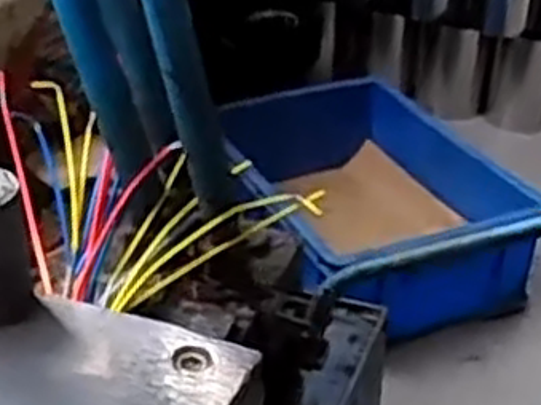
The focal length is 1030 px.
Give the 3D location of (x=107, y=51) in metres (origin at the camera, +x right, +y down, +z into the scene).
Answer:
(-0.101, -0.094, 0.651)

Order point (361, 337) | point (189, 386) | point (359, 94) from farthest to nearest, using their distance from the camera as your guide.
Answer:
point (359, 94)
point (361, 337)
point (189, 386)

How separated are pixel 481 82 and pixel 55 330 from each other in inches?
51.26

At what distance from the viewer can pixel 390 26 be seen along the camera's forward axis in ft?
5.62

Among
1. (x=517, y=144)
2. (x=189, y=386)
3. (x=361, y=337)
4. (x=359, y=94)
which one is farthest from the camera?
(x=517, y=144)

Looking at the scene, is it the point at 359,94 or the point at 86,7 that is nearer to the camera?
the point at 86,7

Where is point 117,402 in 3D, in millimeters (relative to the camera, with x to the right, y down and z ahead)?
(-70, 92, 475)

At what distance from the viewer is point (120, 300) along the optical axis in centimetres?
64.6

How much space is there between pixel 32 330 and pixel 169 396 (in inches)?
3.43

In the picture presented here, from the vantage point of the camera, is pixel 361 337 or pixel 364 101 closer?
pixel 361 337

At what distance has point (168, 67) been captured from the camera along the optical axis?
2.028 feet

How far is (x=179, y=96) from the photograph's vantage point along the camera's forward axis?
62.8cm

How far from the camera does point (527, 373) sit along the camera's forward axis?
3.898ft

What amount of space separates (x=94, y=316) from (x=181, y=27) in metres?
0.18

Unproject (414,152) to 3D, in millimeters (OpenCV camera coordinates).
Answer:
(198, -69, 1426)

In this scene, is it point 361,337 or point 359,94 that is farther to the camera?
point 359,94

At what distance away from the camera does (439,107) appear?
5.750ft

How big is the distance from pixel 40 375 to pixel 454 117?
135.4 centimetres

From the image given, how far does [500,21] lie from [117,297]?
1.15 m

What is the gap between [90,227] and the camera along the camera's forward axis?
2.171ft

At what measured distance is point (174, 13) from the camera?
0.60m

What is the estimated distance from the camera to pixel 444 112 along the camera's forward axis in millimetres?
1757

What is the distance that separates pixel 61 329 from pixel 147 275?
141mm
